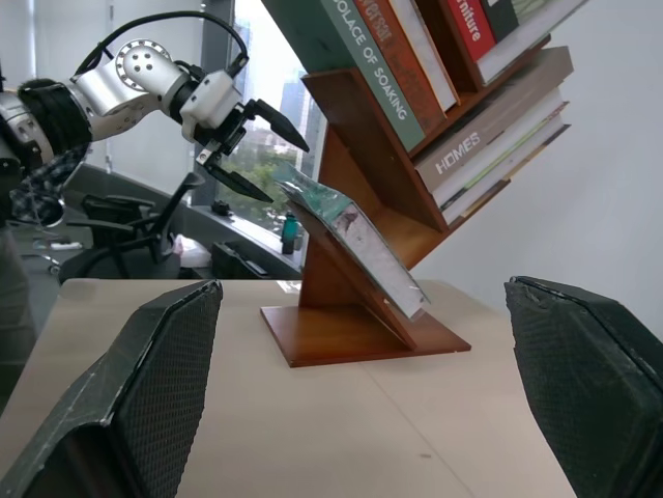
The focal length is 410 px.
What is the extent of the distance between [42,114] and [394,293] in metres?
0.39

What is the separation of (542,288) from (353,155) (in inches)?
21.99

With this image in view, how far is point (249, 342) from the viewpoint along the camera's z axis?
21.47 inches

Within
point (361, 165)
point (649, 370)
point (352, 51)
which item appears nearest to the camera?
point (649, 370)

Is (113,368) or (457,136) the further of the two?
(457,136)

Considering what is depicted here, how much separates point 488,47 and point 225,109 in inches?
12.62

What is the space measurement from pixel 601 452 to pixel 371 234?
355 mm

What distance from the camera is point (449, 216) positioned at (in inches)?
21.47

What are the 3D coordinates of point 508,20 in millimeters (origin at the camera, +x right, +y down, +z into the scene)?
(221, -275, 482)

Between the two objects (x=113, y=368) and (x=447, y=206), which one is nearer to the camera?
(x=113, y=368)

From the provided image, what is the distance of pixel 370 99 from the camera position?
0.45 m

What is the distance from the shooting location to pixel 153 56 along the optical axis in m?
0.43

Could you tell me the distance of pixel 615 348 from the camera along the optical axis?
6.5 centimetres

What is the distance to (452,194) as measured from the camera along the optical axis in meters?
0.54

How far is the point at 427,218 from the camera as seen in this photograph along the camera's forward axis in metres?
0.56

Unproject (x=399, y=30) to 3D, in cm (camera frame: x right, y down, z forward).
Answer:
(8.2, -23.7, 43.7)

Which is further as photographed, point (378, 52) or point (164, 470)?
point (378, 52)

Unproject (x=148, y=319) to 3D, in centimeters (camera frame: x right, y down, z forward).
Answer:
(-3.2, 1.3, 7.4)

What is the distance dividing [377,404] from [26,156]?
16.77 inches

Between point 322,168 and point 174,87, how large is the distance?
252 mm

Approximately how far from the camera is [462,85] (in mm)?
513

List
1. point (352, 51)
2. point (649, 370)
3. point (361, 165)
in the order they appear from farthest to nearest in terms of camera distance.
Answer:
point (361, 165)
point (352, 51)
point (649, 370)

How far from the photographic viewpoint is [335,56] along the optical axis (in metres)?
0.45
